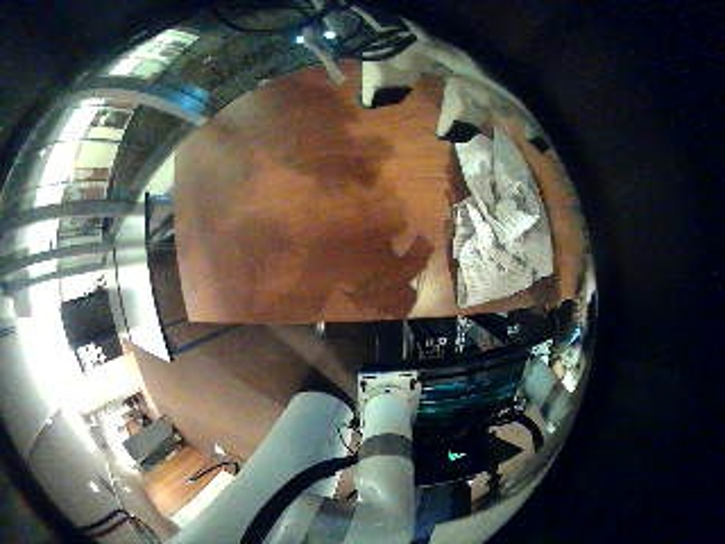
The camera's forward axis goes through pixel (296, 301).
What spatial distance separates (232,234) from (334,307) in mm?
265

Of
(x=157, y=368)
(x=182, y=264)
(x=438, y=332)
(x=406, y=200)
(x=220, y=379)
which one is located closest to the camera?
(x=406, y=200)

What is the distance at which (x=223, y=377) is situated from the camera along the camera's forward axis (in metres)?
1.67

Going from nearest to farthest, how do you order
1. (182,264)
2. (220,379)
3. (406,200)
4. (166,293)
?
(406,200), (182,264), (220,379), (166,293)

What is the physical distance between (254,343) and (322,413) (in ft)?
2.44

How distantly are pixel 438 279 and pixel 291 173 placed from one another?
30.7cm

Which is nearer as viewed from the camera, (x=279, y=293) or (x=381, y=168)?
(x=381, y=168)

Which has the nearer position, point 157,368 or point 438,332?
point 438,332

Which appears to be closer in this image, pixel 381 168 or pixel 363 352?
pixel 381 168

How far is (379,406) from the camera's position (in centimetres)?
27.4

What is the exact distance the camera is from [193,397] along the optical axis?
7.212 ft

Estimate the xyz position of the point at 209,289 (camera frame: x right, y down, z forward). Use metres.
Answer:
(-0.219, -0.033, 0.406)

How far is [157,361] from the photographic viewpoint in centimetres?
260.2

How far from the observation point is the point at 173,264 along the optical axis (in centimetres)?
167.6

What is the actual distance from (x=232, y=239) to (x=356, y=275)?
0.27 meters

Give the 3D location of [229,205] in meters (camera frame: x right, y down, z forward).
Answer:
(-0.145, -0.216, 0.333)

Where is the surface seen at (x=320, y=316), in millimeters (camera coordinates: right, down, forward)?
(45, 26, 298)

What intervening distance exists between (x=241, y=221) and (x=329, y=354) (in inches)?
38.50

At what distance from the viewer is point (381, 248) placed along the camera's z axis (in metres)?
0.23

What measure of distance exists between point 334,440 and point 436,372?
0.78 meters

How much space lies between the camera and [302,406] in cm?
97.0

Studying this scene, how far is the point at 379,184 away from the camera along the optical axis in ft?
0.70

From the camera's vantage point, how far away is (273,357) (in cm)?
129.4
